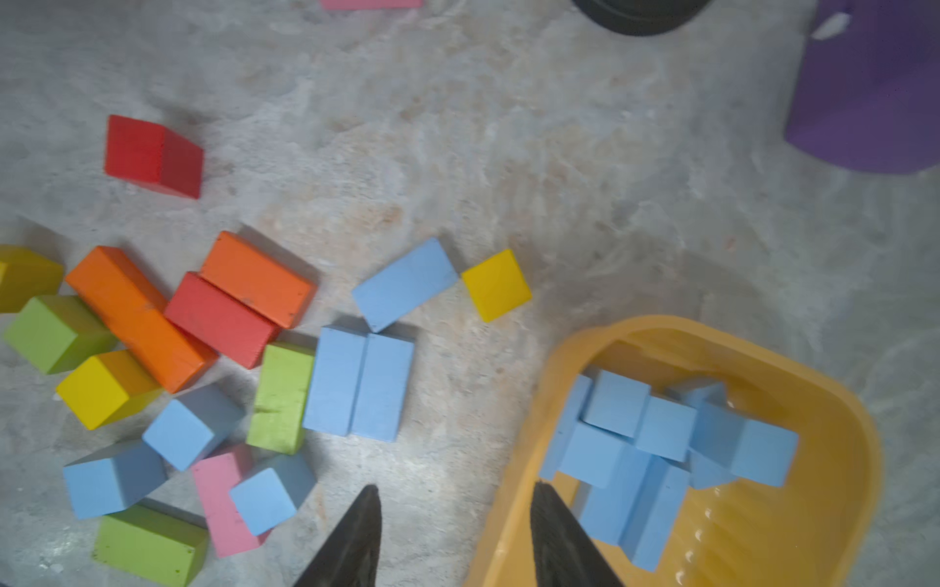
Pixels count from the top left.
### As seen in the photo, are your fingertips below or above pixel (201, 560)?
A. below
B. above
B. above

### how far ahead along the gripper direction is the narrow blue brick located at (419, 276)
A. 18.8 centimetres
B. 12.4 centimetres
B. 12.4 centimetres

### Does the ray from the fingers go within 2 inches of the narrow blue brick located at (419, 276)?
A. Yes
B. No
A. Yes

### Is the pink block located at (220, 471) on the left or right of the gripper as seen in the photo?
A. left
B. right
A. left

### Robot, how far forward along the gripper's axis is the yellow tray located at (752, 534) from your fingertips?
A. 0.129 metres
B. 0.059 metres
B. 0.059 metres

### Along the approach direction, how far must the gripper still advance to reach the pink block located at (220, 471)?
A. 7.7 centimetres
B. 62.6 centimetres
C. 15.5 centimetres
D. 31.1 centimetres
A. 7.7 centimetres

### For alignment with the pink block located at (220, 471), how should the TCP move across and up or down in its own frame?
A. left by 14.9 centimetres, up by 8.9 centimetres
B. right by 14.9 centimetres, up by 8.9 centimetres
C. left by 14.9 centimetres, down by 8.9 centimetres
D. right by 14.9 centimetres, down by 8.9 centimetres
C. left by 14.9 centimetres, down by 8.9 centimetres

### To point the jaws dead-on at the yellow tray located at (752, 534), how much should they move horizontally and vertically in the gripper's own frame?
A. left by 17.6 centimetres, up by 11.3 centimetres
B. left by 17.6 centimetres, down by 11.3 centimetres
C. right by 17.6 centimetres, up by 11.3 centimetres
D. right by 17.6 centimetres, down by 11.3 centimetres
D. right by 17.6 centimetres, down by 11.3 centimetres

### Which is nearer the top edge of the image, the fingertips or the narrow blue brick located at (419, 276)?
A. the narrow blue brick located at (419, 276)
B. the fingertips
A. the narrow blue brick located at (419, 276)

